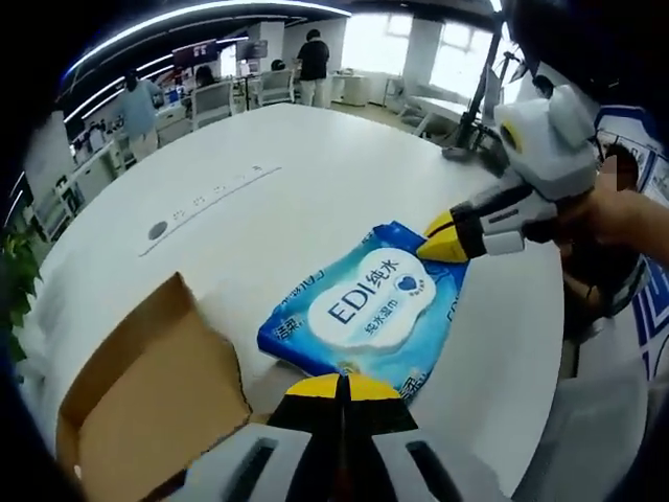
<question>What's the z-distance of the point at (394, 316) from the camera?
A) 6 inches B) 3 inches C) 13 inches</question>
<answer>A)</answer>
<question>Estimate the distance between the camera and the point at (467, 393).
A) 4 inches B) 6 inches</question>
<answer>B)</answer>
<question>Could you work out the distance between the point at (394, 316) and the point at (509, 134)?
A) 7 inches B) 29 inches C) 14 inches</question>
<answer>A)</answer>
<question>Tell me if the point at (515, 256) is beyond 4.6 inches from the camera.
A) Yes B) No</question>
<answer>A)</answer>
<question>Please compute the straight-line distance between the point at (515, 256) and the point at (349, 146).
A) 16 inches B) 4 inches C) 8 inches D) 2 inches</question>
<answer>A)</answer>
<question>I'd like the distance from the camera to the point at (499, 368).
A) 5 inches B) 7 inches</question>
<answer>B)</answer>
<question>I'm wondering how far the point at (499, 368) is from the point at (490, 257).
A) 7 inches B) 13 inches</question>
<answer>A)</answer>
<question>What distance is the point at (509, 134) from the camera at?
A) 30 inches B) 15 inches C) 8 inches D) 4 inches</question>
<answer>D)</answer>
